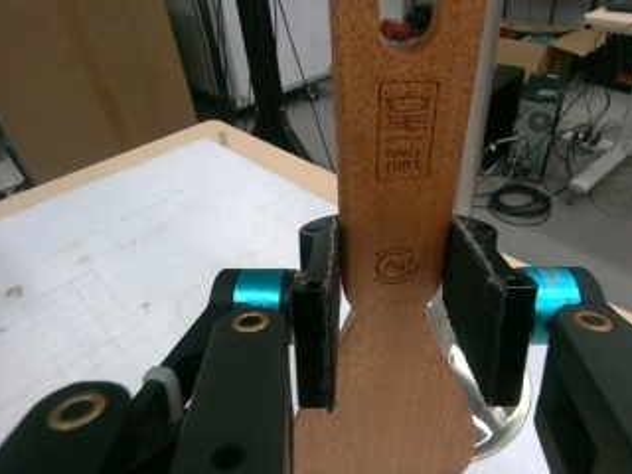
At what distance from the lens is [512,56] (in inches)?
86.52

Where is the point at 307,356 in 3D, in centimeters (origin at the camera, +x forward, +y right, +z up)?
(7.3, -0.1, -2.0)

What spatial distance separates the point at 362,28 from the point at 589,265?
1499 millimetres

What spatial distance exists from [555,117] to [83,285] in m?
1.62

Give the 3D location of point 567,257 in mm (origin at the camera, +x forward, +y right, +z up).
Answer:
(1332, 819, -68)

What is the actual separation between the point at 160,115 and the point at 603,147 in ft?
6.57

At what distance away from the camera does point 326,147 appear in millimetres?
2108

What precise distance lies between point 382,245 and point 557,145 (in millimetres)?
2130

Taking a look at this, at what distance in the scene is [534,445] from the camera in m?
0.29

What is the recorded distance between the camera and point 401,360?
101 mm

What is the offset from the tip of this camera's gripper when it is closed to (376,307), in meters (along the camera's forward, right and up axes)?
(-0.013, -0.004, -0.010)

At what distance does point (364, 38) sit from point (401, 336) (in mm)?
64

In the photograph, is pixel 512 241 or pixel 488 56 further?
pixel 512 241

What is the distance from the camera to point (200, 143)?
0.74 meters

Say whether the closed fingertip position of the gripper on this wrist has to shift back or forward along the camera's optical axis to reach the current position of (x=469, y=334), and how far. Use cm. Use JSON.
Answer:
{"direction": "back", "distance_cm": 2.8}

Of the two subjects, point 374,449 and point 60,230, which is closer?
point 374,449

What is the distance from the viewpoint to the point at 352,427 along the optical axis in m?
0.11

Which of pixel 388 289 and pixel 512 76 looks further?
pixel 512 76

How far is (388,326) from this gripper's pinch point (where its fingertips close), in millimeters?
19

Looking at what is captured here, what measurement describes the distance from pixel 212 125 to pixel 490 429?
28.35 inches

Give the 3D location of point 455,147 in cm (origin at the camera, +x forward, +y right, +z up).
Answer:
(8.5, 2.8, 1.8)

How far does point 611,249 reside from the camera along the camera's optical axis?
1336 millimetres

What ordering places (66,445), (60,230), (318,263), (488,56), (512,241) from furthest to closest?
1. (512,241)
2. (60,230)
3. (488,56)
4. (318,263)
5. (66,445)

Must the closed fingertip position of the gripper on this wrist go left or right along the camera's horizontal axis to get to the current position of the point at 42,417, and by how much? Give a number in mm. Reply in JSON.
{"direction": "left", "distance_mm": 49}

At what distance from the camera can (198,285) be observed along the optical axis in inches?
18.29

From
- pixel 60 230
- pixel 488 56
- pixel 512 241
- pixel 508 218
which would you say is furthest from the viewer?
pixel 508 218

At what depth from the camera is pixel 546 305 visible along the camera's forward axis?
72 millimetres
